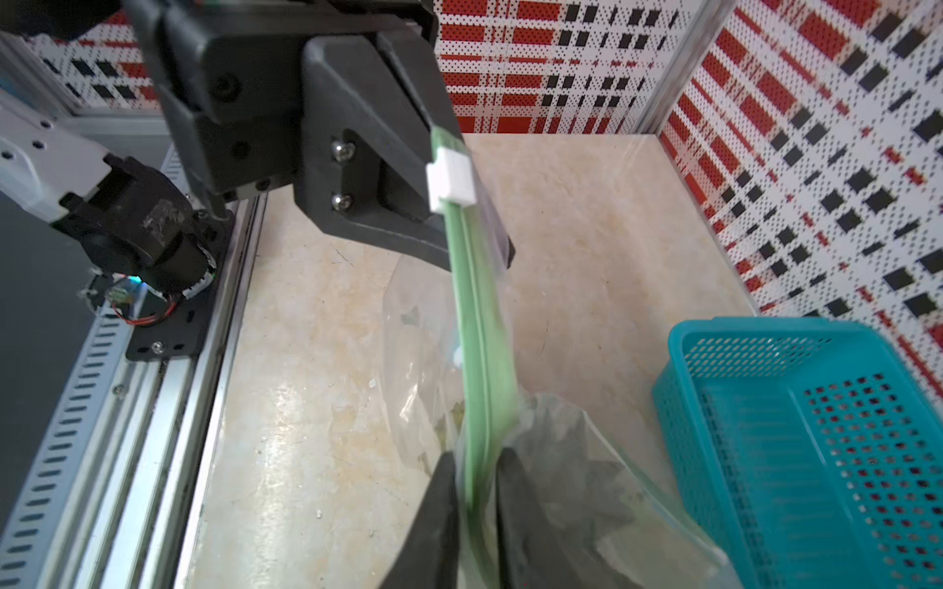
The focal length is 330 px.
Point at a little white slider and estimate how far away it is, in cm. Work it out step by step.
Position in the image: (450, 178)
Opposite edges: (443, 147), (454, 203)
Span in pixels = √((454 - 443)² + (203 - 147)²) = 57 px
Real span ≈ 1.6 cm
Distance = focal length × real span / span in pixels = 330 × 1.6 / 57 = 9.3 cm
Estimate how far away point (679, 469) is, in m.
0.358
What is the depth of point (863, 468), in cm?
36.6
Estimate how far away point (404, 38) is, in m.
0.112
